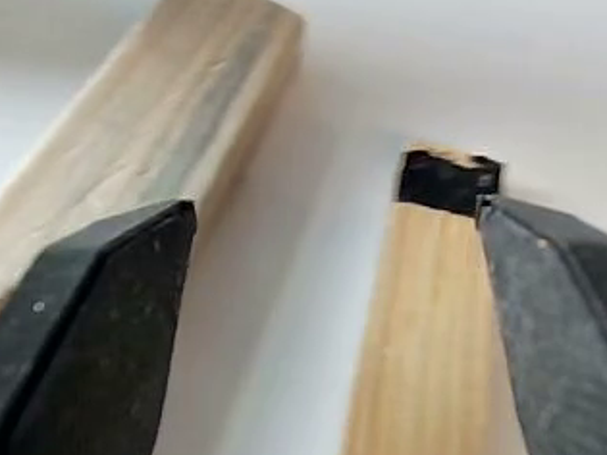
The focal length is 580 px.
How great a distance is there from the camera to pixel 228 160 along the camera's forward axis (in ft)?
0.404

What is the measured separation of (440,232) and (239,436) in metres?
0.057

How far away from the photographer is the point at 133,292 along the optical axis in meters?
0.079

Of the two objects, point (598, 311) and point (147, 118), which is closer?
point (598, 311)

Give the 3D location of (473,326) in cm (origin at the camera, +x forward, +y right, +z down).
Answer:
(11.4, 3.3, 1.9)

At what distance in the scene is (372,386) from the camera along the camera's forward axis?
10.7 cm

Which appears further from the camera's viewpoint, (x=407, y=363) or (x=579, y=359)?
(x=407, y=363)

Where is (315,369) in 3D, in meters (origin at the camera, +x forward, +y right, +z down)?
(0.113, 0.002, 0.026)

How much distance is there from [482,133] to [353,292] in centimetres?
5.7

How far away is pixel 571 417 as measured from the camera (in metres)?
0.065

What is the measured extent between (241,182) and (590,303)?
0.297 feet

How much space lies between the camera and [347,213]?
13.2cm

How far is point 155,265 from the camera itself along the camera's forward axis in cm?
8.6

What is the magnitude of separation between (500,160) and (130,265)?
9.7cm

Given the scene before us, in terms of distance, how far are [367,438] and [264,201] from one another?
2.23 inches

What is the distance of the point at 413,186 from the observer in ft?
0.435

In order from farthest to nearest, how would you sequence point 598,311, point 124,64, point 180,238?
point 124,64 → point 180,238 → point 598,311

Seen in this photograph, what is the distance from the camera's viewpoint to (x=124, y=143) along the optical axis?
0.119 meters

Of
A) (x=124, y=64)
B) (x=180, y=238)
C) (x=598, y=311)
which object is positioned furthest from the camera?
(x=124, y=64)

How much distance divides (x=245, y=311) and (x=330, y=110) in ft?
0.190

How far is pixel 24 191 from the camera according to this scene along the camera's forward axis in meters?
0.112

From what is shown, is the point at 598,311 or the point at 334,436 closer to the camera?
the point at 598,311

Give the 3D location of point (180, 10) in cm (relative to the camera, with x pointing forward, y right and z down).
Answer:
(13.9, -2.9, -5.2)
